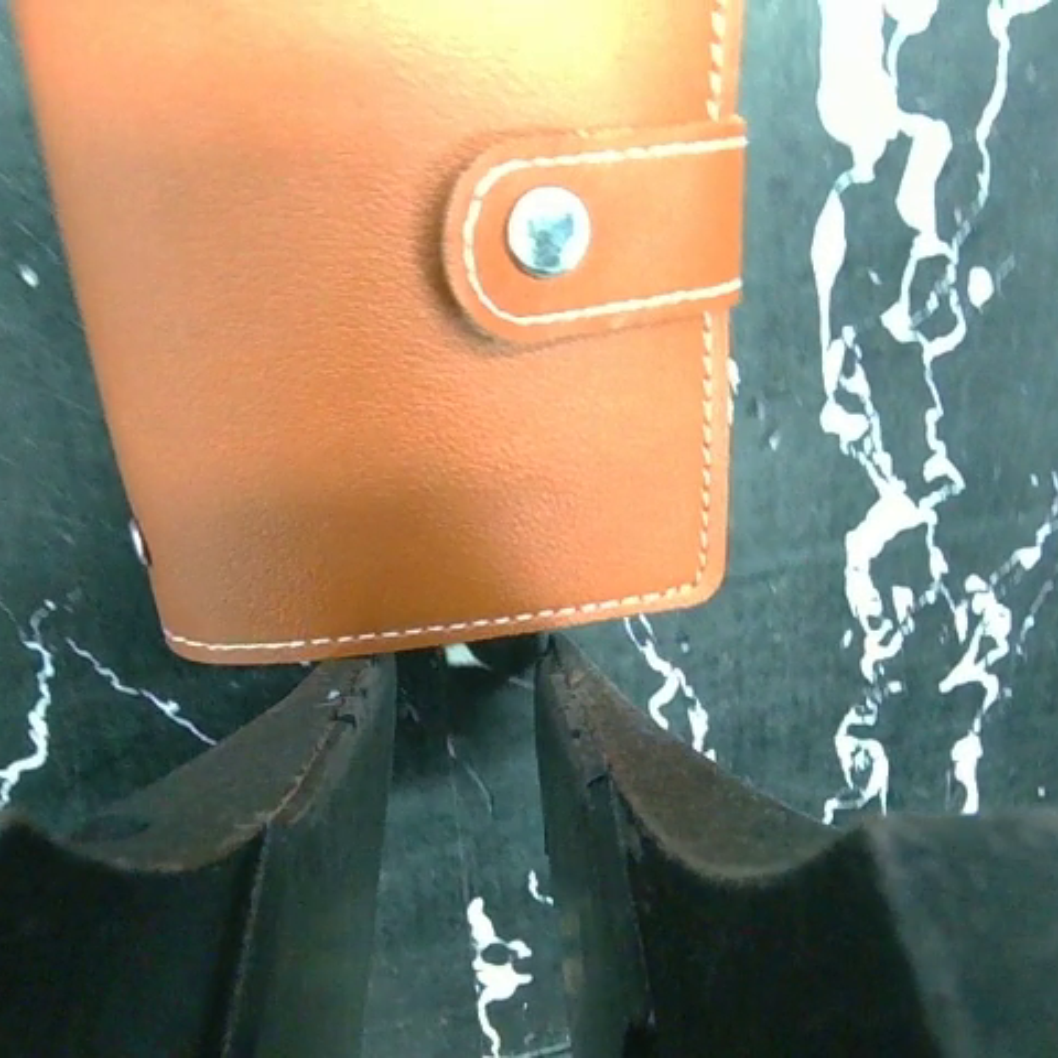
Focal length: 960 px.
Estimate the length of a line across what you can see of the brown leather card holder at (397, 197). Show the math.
Physical size ≈ 7.7 cm
Edges: (87, 331), (728, 331)
Size in pixels = 728 - 87 = 641 px
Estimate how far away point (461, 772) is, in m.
0.163
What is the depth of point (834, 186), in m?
0.135
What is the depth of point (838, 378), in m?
0.147
